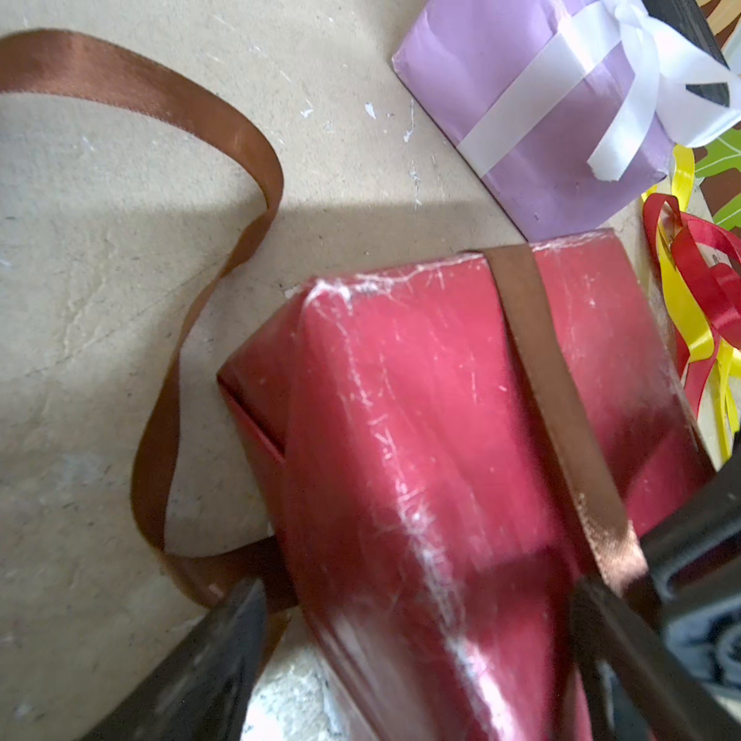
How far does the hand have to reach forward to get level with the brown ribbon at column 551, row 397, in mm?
25 millimetres
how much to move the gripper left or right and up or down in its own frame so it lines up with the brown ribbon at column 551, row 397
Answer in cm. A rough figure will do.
Right: 3 centimetres and up: 4 centimetres
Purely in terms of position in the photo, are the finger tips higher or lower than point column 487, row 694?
Higher
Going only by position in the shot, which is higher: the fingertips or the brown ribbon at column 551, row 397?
The brown ribbon at column 551, row 397
